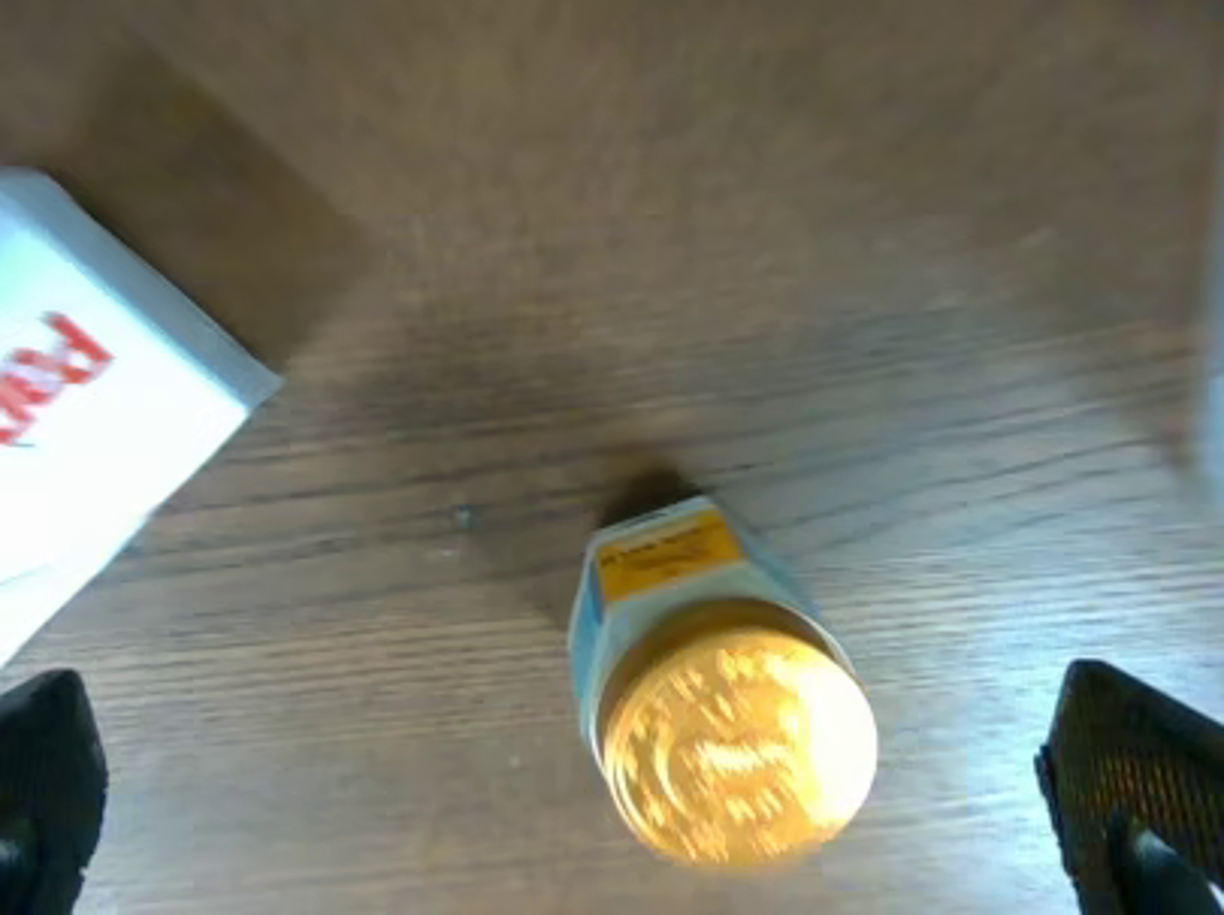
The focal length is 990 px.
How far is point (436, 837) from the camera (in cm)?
19.8
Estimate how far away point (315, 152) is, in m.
0.17
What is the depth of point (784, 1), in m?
0.17
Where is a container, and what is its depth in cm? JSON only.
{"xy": [717, 693], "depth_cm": 13.6}
